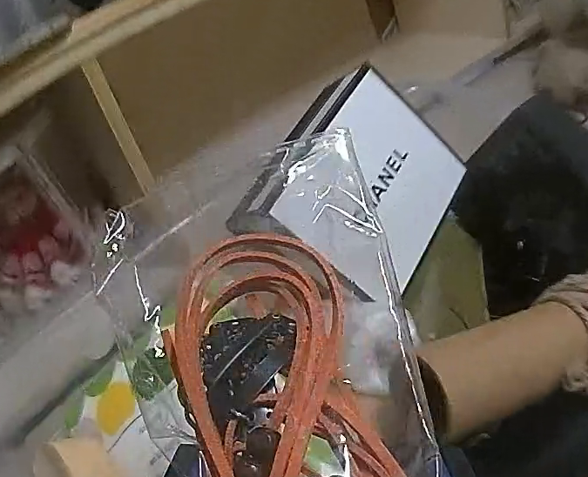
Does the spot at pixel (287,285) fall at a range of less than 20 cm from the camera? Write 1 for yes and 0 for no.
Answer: 1
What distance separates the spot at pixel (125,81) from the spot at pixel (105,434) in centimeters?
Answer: 60.3 cm
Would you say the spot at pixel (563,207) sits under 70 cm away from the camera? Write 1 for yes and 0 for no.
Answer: 1
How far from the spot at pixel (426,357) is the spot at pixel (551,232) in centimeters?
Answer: 14.7 cm
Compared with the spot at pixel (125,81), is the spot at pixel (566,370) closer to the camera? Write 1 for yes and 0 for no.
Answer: 1
